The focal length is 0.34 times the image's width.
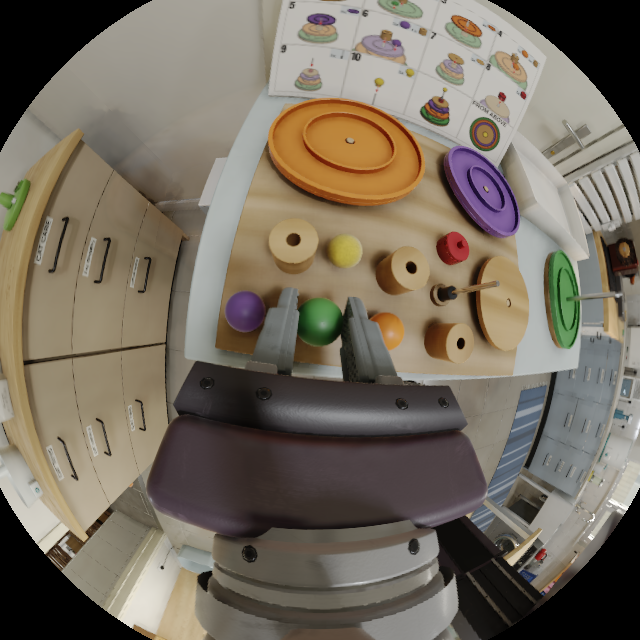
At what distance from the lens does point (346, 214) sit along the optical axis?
0.201m

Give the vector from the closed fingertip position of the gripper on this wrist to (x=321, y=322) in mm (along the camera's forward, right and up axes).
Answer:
(-21, 1, -9)

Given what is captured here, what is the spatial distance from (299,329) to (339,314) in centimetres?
2.8

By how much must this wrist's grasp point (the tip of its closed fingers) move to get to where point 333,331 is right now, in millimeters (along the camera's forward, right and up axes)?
(-17, 8, -15)

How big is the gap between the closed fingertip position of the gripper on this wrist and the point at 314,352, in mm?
56

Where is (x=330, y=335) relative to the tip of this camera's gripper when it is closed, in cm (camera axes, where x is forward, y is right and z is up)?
(-1.7, 0.6, -1.7)

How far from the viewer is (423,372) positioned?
8.13 inches

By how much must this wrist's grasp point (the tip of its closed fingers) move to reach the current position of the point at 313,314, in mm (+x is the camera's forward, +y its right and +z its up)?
(-20, -4, -4)

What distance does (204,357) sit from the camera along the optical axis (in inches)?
7.53

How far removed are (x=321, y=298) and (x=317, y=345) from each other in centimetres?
3.1

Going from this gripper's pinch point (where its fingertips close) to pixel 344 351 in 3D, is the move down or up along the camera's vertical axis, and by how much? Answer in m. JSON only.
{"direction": "down", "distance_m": 0.027}

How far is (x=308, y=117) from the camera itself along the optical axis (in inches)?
7.10

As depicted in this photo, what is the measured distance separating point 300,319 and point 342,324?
0.092 feet

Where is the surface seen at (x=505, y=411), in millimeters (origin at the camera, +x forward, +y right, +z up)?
(1171, 1467, -724)

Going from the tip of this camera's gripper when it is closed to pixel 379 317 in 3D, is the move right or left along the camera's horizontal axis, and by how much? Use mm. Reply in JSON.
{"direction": "right", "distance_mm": 49}

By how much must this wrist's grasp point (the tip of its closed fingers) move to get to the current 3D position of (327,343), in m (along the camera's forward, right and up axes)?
(-0.012, 0.005, -0.023)

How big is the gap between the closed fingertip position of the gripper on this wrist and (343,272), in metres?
0.063

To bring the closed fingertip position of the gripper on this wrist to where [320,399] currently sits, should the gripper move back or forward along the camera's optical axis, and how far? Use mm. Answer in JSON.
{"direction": "back", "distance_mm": 92}

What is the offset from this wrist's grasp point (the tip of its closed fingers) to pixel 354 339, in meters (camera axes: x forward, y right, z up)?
(-0.045, 0.017, -0.017)

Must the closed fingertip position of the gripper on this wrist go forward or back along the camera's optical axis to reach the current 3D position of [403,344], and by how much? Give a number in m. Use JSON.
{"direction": "forward", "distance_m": 0.051}
